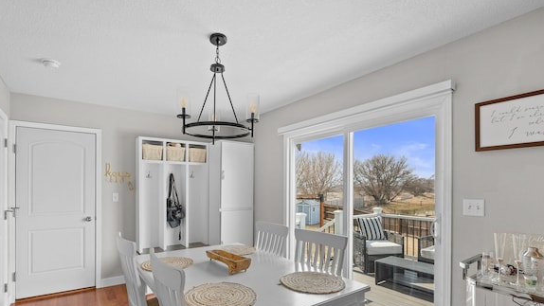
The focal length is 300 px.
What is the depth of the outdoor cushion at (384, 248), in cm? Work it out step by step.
Endpoints: (366, 248), (402, 247)
True size ≈ 34.0 cm
Size in the image = √((402 − 366)² + (248 − 247)²) = 36 px
Distance from the camera = focal length × true size / size in the image = 300 × 34.0 / 36 = 283.3 cm
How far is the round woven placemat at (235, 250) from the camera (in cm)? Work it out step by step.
Endpoints: (219, 248), (255, 251)
True size ≈ 30.3 cm
Size in the image = √((255 − 219)² + (251 − 248)²) = 36 px
Distance from the camera = focal length × true size / size in the image = 300 × 30.3 / 36 = 252.5 cm
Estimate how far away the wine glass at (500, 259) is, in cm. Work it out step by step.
Endpoints: (500, 233), (500, 281)
True size ≈ 26.7 cm
Size in the image = 281 − 233 = 48 px
Distance from the camera = focal length × true size / size in the image = 300 × 26.7 / 48 = 166.9 cm
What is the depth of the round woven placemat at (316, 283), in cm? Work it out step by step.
Endpoints: (279, 283), (345, 283)
True size ≈ 37.9 cm
Size in the image = 345 − 279 = 66 px
Distance from the camera = focal length × true size / size in the image = 300 × 37.9 / 66 = 172.3 cm
